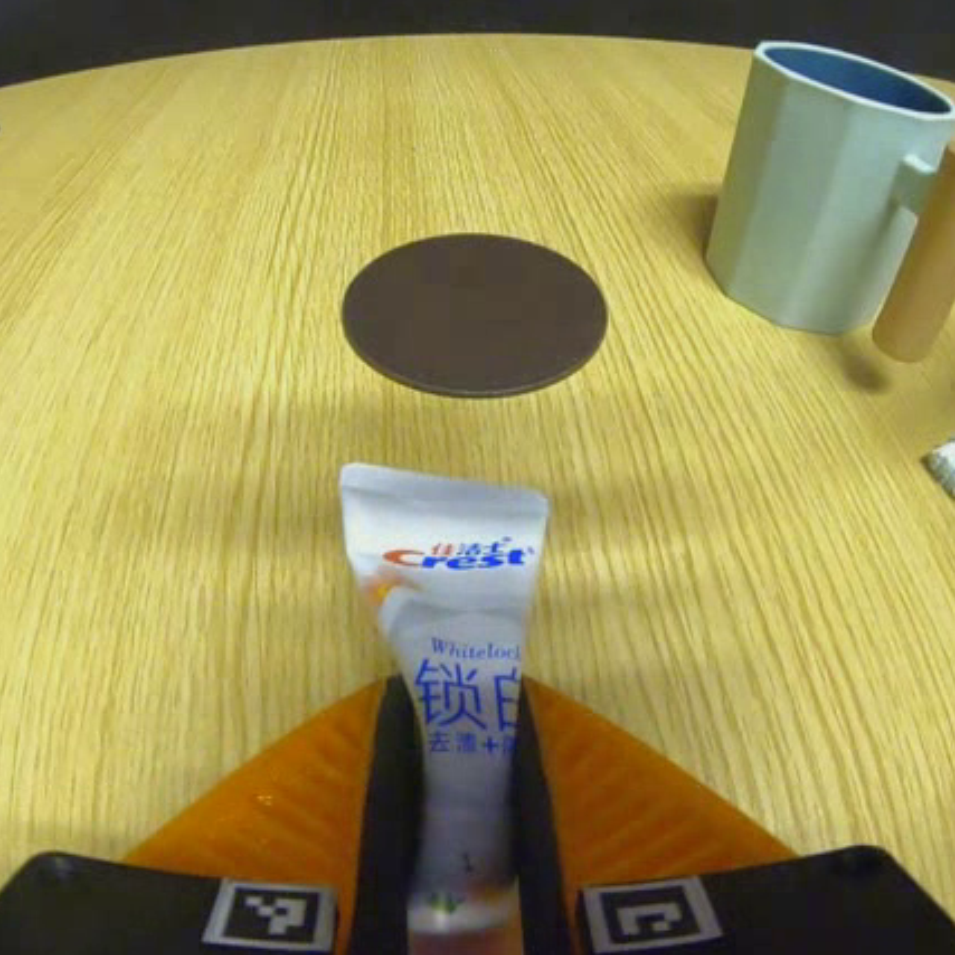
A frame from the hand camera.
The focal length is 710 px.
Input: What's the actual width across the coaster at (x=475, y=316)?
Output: 3.5 in
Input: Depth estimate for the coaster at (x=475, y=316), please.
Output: 9.1 in
